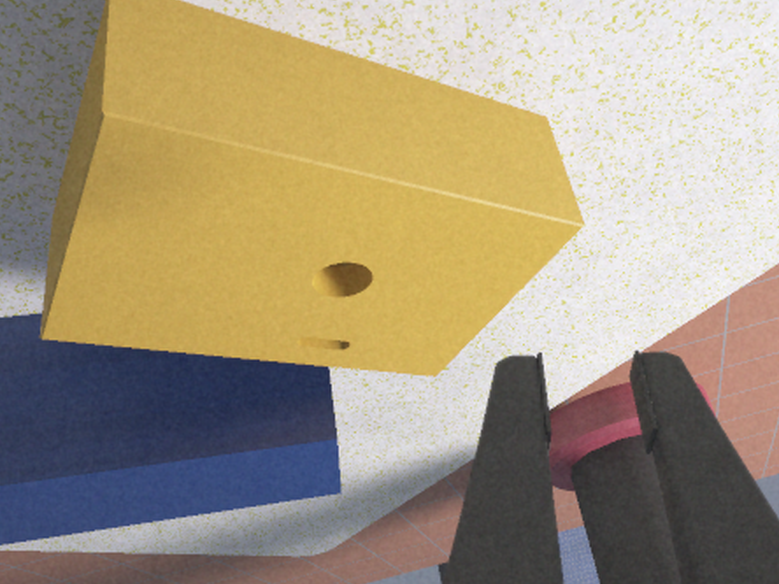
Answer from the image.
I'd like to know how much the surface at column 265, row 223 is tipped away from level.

0 deg

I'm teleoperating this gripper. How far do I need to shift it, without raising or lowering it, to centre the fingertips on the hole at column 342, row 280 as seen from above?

2.2 inches

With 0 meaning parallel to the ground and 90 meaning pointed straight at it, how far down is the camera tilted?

34 deg

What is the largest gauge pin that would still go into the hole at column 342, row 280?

0.6 inches

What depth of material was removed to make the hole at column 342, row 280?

0.4 inches

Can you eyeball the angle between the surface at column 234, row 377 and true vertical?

0 deg

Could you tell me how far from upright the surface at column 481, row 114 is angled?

0 deg

